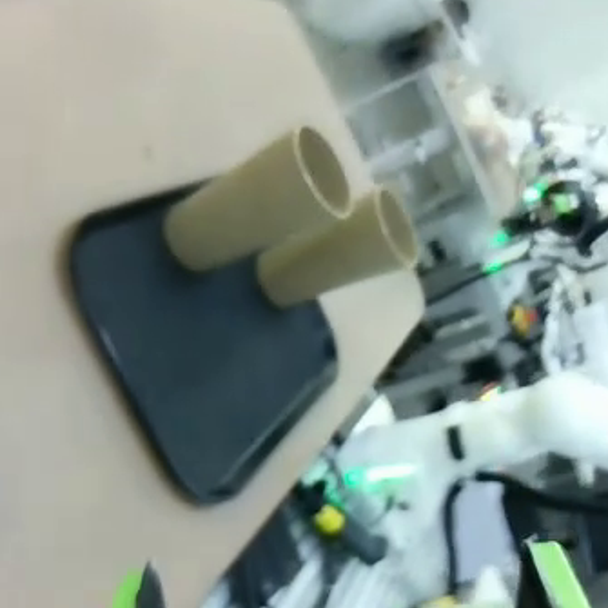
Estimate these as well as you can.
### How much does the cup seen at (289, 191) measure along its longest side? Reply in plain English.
171 millimetres.

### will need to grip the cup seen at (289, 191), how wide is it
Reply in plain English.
73 millimetres wide.

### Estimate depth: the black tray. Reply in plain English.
The depth is 611 millimetres.

